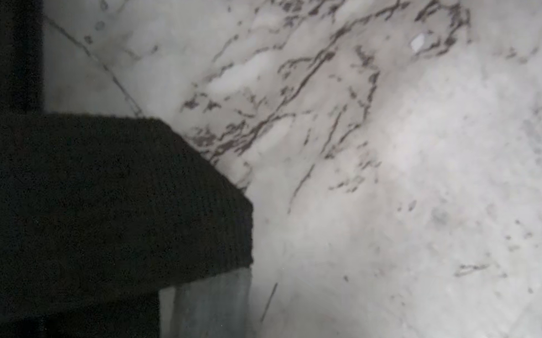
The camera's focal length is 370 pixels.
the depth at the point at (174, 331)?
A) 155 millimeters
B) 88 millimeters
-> B
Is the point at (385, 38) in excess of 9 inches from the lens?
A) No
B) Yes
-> A
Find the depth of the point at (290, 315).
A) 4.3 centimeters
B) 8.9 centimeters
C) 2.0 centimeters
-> B
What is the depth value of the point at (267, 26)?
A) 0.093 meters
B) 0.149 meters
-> A
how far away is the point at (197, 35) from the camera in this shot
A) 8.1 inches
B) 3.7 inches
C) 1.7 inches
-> B
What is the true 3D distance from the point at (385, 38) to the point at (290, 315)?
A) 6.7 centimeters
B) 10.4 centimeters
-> A
